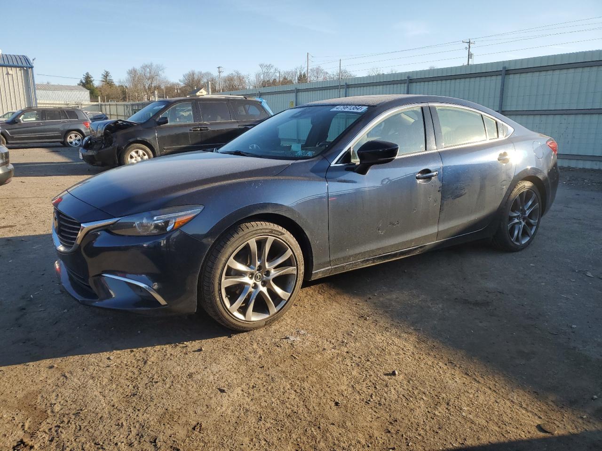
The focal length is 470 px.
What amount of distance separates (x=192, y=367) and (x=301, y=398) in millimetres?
739

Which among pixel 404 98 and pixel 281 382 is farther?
pixel 404 98

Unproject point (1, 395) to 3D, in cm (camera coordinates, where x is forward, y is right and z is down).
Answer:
(258, -166, 94)

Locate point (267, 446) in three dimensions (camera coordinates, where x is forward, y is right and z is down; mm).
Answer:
(2193, -156, 1041)

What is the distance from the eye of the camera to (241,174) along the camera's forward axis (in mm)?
3326

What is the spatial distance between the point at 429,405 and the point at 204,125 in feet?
29.7

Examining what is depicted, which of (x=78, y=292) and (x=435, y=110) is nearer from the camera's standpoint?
(x=78, y=292)

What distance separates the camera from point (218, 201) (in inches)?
120

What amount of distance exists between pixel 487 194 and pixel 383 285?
1412mm

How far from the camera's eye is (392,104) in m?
4.05

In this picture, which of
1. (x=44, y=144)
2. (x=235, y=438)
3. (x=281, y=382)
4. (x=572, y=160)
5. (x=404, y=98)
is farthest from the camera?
(x=44, y=144)

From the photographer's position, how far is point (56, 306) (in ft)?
12.1

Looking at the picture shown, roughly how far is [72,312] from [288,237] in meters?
1.79

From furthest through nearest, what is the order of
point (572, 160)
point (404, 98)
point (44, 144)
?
point (44, 144), point (572, 160), point (404, 98)

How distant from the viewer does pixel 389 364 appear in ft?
9.52

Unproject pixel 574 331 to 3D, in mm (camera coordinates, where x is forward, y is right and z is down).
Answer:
(3344, 1962, 765)

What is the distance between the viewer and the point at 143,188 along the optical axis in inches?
124

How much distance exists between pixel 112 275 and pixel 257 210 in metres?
1.00

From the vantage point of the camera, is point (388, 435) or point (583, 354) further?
point (583, 354)

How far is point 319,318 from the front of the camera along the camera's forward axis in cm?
354

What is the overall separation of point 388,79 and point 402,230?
45.0 feet

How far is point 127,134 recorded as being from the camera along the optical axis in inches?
396

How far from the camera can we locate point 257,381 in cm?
272
